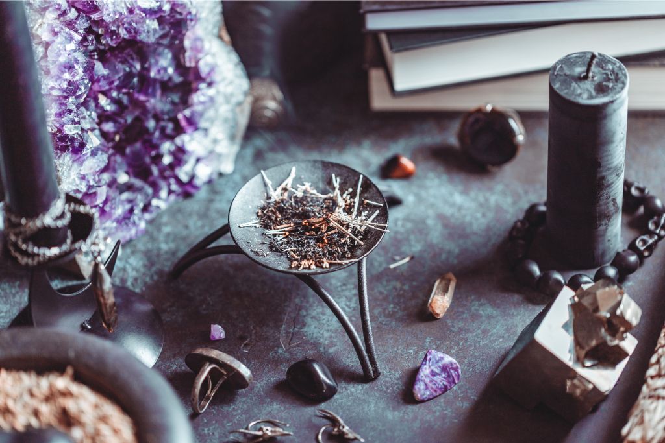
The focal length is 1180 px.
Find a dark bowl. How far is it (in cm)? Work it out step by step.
Position in the image: (319, 184)
Endpoints: (228, 224), (383, 197)
Span in the image = sqrt((383 - 228)**2 + (224 - 197)**2) = 157 px
True span ~ 8.9 cm
Distance from the camera = focal length * true span / span in the image = 1180 * 8.9 / 157 = 66.9 cm
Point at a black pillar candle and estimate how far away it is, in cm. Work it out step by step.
Position in the image: (586, 157)
Endpoints: (582, 267), (590, 54)
Span in the image = sqrt((590 - 582)**2 + (267 - 54)**2) = 213 px
True span ~ 11.6 cm
Distance from the camera = focal length * true span / span in the image = 1180 * 11.6 / 213 = 64.3 cm
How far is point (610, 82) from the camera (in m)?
0.622
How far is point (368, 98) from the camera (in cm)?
82.3
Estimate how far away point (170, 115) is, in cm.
71.1
